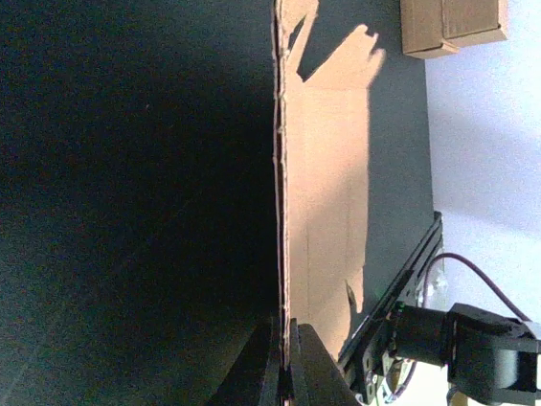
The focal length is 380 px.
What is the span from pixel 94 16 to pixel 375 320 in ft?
1.265

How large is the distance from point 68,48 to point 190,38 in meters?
0.067

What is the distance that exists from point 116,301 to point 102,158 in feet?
0.207

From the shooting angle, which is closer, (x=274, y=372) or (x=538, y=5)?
(x=274, y=372)

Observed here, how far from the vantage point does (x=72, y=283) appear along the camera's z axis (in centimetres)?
15.3

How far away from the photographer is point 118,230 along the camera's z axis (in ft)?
0.554

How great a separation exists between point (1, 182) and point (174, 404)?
13.6 centimetres

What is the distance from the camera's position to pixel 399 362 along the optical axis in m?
0.478

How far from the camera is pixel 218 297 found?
0.725ft

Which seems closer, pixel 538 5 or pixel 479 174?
pixel 538 5

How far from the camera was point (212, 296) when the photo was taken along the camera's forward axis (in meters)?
0.216

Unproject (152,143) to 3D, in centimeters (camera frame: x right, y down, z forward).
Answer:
(-5.6, -2.9, 18.3)

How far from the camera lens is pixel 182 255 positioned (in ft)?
0.651

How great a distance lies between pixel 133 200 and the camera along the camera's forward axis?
175 mm

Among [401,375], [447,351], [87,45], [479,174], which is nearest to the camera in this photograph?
[87,45]

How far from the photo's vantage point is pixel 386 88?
1.455ft

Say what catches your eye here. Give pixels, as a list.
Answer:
- paper box (324, 199)

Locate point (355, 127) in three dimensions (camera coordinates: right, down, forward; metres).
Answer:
(0.083, -0.073, 0.365)
